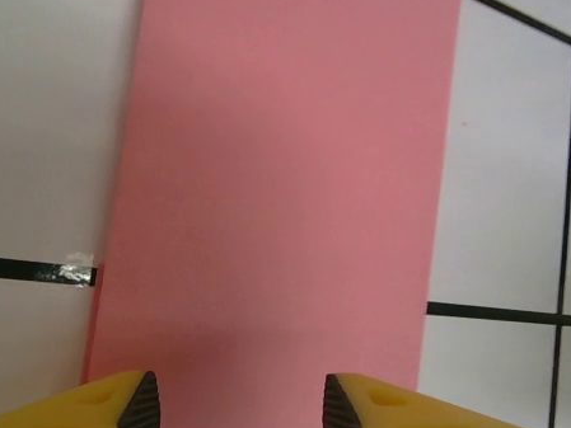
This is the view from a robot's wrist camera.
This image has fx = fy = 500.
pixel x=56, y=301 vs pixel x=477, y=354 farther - pixel x=477, y=354
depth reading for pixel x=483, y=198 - 16.6 centimetres
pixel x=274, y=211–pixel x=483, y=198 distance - 7.7 centimetres
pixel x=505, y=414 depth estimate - 16.9 centimetres
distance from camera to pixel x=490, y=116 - 16.8 centimetres
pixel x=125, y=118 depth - 10.7 centimetres
